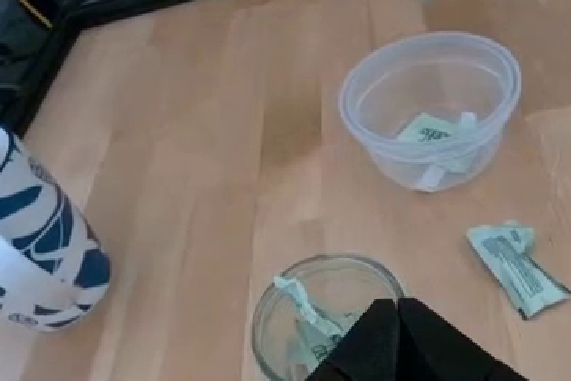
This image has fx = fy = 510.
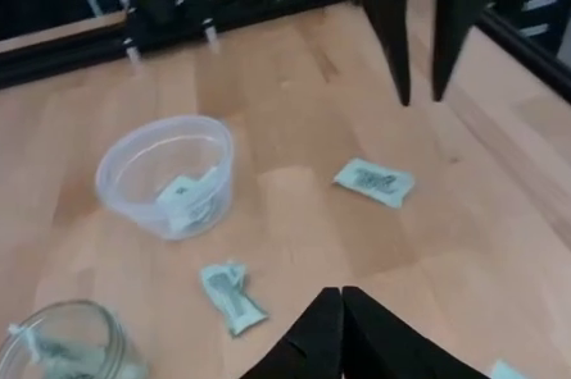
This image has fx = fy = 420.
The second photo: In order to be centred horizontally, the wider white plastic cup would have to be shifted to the right.
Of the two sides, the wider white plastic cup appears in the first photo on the right.
